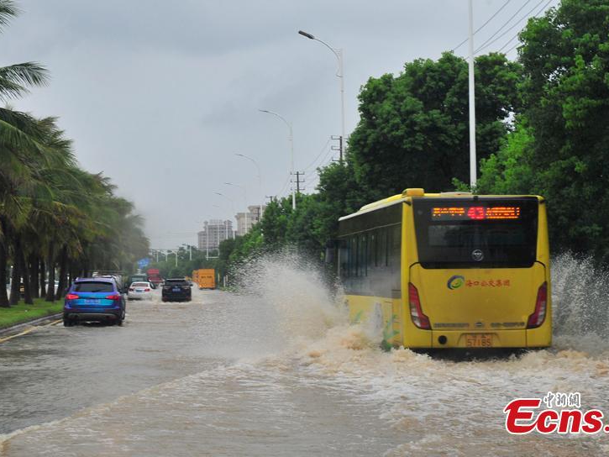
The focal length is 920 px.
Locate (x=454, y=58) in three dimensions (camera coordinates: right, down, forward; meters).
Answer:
(6.18, -6.99, 37.75)

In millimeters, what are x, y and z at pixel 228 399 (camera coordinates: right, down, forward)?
(-970, 2168, 11623)

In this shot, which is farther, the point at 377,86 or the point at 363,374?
the point at 377,86

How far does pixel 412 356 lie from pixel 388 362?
42 cm

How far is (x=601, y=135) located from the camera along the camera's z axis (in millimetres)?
19191

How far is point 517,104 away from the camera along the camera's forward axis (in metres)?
38.3

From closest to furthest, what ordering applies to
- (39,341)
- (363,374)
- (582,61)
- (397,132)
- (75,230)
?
1. (363,374)
2. (582,61)
3. (39,341)
4. (397,132)
5. (75,230)

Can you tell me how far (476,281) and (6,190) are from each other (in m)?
19.8

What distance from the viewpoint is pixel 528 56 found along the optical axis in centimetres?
2171

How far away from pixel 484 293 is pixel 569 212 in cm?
1051

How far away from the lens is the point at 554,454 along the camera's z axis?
8.06 metres

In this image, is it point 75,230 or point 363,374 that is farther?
point 75,230

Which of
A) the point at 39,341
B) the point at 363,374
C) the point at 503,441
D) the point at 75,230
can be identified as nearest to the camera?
the point at 503,441

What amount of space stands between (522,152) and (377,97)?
50.0 feet

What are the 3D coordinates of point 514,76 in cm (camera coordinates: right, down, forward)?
(855, -617, 3744)

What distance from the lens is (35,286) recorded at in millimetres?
61282

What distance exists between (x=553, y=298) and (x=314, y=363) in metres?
9.31

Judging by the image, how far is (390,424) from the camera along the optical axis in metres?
9.59

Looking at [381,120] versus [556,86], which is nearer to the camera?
[556,86]

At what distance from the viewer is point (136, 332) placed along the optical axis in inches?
1062

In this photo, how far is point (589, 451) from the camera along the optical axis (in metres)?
8.18

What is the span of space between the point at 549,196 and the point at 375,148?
44.3ft

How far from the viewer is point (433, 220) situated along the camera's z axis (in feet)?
48.9
